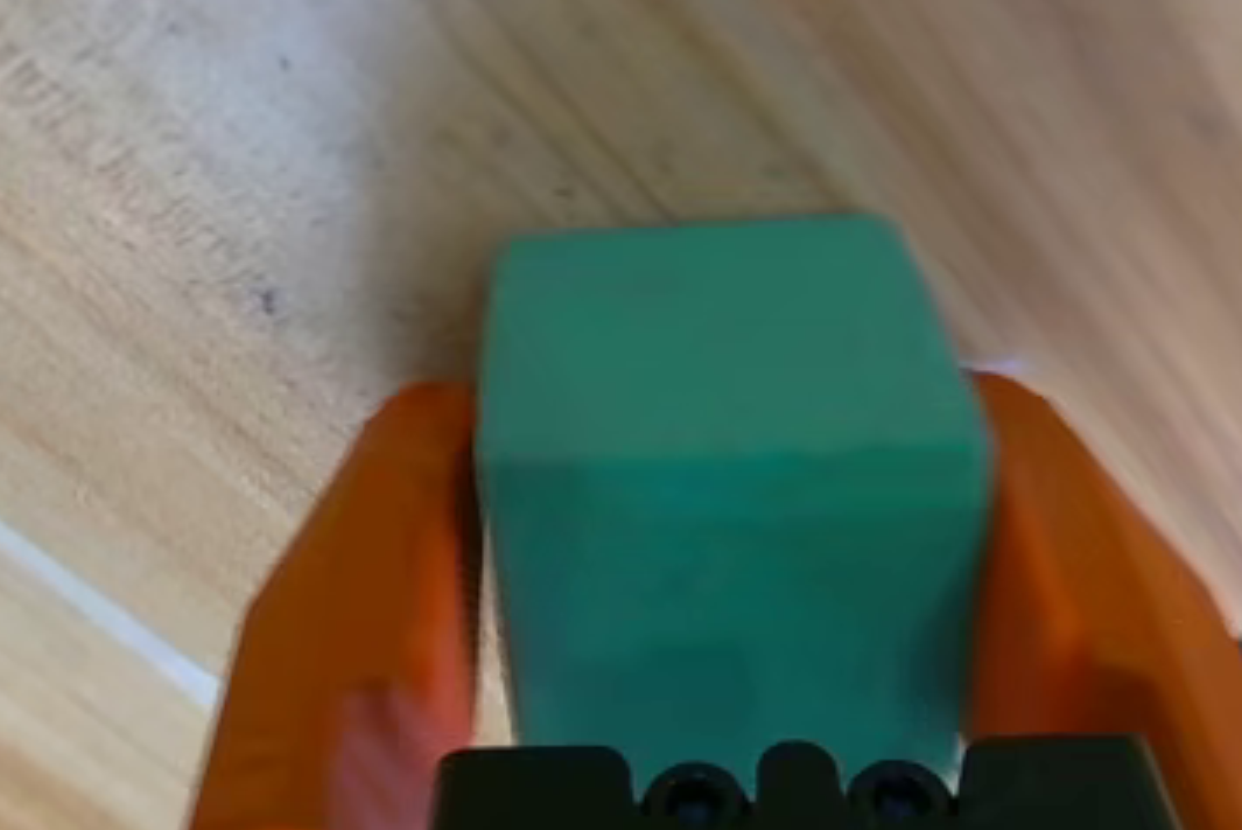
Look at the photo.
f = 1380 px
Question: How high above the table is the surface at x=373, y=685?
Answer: about 5.7 cm

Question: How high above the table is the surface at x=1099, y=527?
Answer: about 4.5 cm

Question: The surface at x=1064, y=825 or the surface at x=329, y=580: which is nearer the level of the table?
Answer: the surface at x=329, y=580

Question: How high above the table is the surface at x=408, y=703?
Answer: about 5.6 cm

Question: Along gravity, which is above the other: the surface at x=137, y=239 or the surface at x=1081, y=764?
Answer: the surface at x=1081, y=764

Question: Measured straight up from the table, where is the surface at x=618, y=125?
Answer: about 0.0 cm

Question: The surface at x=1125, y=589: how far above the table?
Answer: about 5.2 cm

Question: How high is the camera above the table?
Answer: about 12.8 cm

